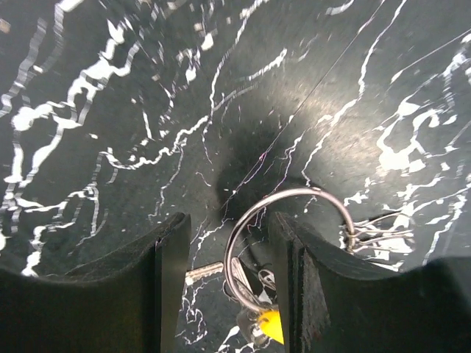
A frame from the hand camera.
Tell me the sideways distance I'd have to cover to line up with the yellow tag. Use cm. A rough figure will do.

3 cm right.

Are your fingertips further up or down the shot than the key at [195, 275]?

Up.

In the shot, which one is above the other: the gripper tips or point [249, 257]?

The gripper tips.

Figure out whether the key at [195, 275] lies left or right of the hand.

Left.

